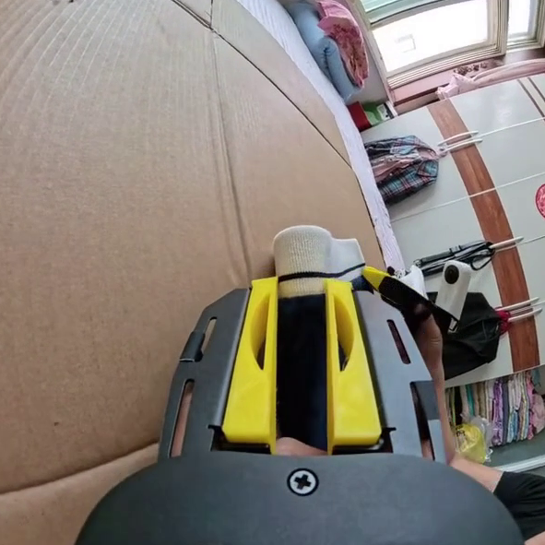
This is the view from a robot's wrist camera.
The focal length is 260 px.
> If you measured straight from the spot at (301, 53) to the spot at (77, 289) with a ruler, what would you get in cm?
Approximately 178.4 cm.
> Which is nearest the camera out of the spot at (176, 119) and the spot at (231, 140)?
The spot at (176, 119) is closest.
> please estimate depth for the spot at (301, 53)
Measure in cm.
Its depth is about 126.9 cm.
